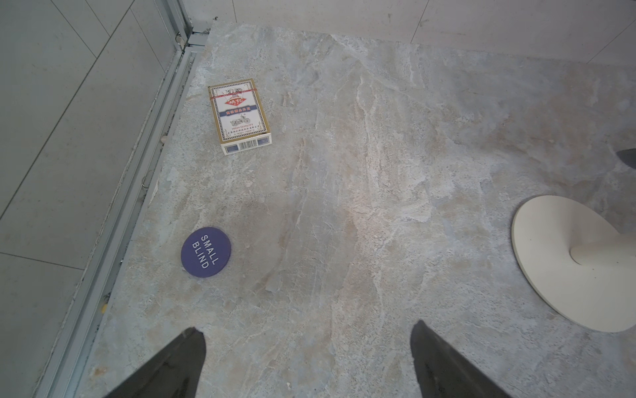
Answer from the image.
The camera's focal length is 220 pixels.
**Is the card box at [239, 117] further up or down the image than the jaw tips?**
up

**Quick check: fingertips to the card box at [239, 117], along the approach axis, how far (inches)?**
9 inches

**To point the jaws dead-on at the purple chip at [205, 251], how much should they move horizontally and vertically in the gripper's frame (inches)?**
left by 4 inches, down by 2 inches

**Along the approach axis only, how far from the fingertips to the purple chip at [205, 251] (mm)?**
116 millimetres

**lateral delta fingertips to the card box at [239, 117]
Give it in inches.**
left by 3 inches

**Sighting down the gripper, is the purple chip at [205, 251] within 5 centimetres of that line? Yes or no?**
no

